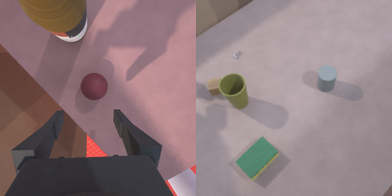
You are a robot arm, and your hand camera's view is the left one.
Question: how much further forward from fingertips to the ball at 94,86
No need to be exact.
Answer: approximately 2 cm

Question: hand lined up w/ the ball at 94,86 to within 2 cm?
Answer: no

